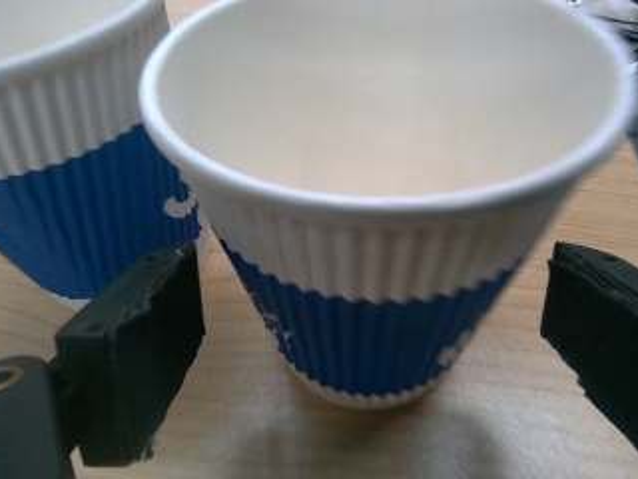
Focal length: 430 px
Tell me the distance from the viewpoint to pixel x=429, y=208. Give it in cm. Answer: 4.5 cm
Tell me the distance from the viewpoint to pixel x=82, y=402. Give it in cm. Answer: 6.4 cm
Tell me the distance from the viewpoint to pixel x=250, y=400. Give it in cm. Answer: 13.1 cm
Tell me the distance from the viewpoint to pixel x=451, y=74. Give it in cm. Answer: 10.8 cm
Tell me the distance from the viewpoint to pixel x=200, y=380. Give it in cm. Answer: 13.6 cm
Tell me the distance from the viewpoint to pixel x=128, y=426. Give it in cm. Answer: 6.6 cm
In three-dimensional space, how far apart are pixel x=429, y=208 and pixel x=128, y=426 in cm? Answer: 5.5 cm
